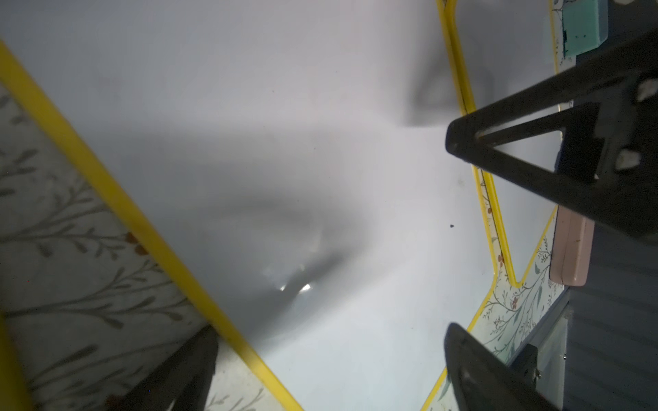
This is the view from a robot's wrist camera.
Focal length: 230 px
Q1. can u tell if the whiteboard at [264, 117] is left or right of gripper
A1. Left, I think.

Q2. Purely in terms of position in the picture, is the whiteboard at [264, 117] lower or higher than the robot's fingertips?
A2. The whiteboard at [264, 117] is higher in the picture.

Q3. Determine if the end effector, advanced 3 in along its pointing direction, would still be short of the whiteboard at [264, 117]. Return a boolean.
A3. false

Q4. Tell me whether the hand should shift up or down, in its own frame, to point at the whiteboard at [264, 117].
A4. It's up.

